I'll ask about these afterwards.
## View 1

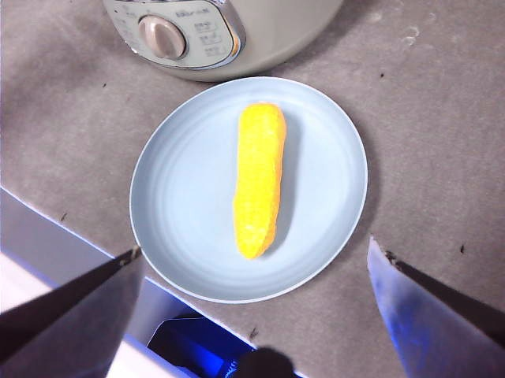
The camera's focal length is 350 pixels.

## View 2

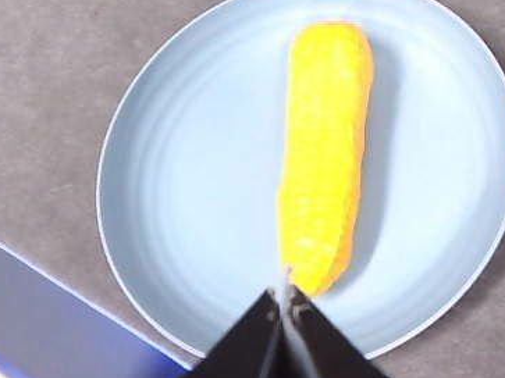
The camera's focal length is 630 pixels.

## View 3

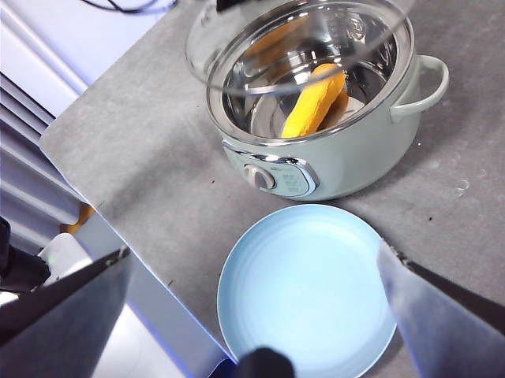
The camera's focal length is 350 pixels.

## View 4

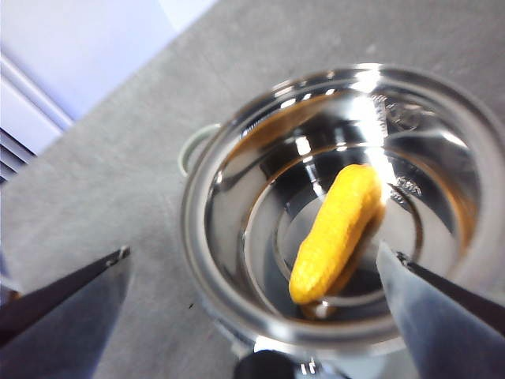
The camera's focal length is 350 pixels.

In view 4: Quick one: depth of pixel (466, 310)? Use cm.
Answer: 8.8 cm
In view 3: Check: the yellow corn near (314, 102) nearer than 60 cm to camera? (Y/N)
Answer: Y
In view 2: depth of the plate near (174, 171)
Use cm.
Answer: 32.8 cm
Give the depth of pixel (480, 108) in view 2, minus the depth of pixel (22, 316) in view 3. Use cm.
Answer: 20.3 cm
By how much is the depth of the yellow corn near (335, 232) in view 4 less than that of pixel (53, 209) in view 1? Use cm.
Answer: 7.5 cm
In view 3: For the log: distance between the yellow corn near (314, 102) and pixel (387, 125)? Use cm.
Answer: 10.3 cm
